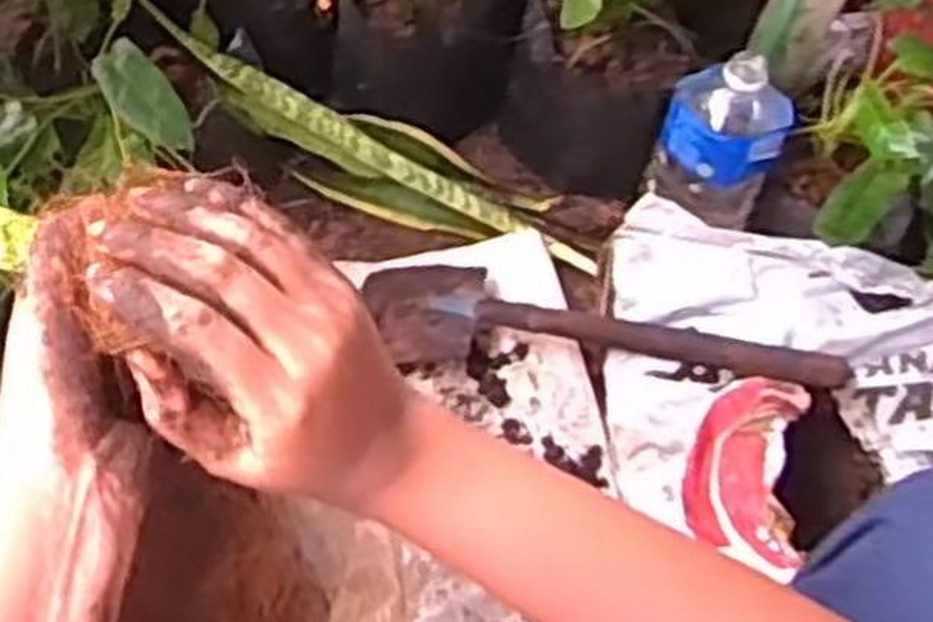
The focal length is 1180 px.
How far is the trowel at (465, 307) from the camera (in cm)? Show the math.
Edges: (379, 331), (843, 358)
Physical size ≈ 37.4 cm
Size in pixels = √((843 − 379)² + (358 − 331)²) = 465 px
Distance = focal length × physical size ÷ size in pixels = 1180 × 37.4 ÷ 465 = 94.9 cm
